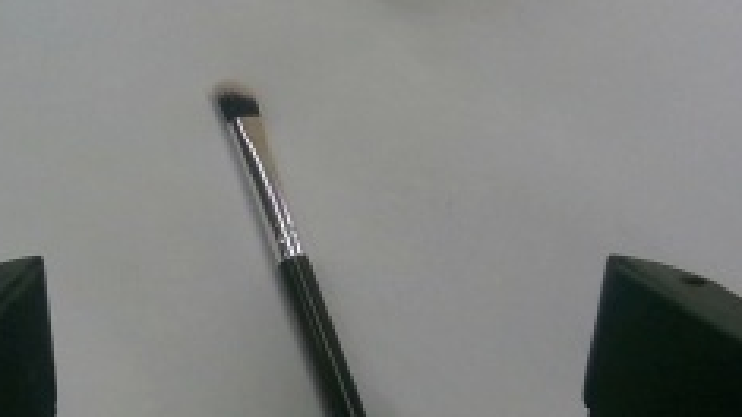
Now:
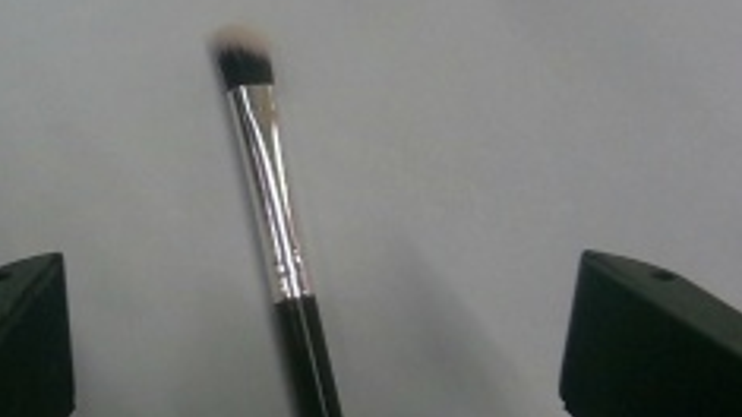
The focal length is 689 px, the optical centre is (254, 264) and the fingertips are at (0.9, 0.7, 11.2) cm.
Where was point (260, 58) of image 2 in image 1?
[250, 99]
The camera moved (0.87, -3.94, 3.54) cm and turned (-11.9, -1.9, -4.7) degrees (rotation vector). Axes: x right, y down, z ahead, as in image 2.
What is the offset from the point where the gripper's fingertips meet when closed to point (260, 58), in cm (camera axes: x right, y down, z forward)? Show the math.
Same point in image 1: (250, 99)
Lens distortion: small
With the camera's turn undone = (250, 99) rotated by (11.9, 1.9, 4.7) degrees = (294, -61)
Disparity in y = -61 - 58 = -119 px
Pixels from centre = -61 - 264 = -325 px
Depth = (focal length * move down - pixels from centre * move ahead) / disparity = (689 * (-3.94) - (-325) * 3.54) / (-119) = (-2714.66 - (-1150.5)) / (-119) = -1564.16 / (-119) = 13.1 cm
Right of the camera = (x - centre x) * depth / focal length = (260 - 254) * 13.1 / 689 = 0.1 cm
Down from the camera = (y - centre y) * depth / focal length = (58 - 264) * 13.1 / 689 = -3.9 cm
From the fingertips = (right, down, depth) - fingertips = (0.1, -3.9, 13.1) - (0.9, 0.7, 11.2) = (-0.8, -4.6, 1.9) cm
Between the fingers? no
